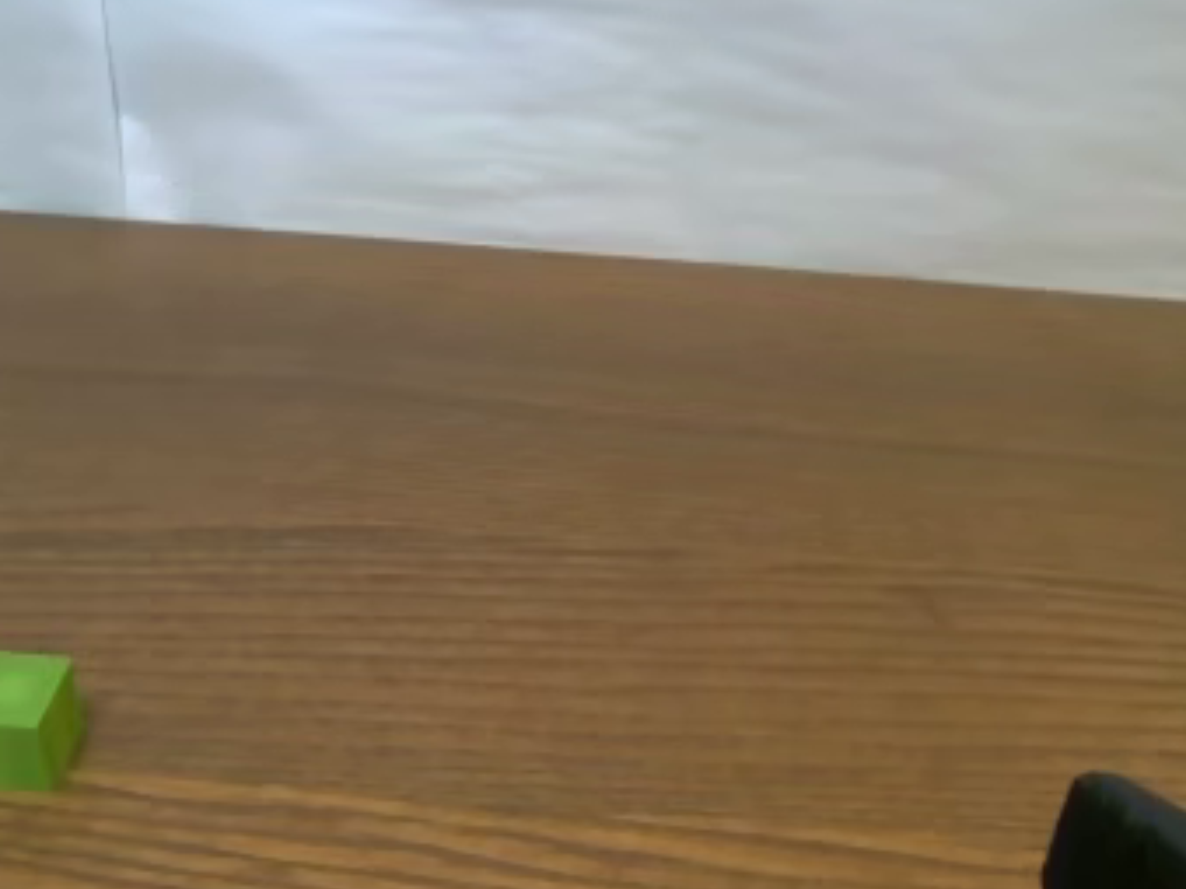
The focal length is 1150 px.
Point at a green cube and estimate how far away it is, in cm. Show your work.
Location: (12, 719)
Endpoints: (12, 652), (12, 789)
Size in the image = 789 - 652 = 137 px
Actual size ≈ 3.7 cm
Depth = focal length * actual size / size in the image = 1150 * 3.7 / 137 = 31.1 cm
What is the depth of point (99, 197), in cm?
63.6
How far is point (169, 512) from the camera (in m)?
0.42
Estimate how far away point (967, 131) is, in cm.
58.1
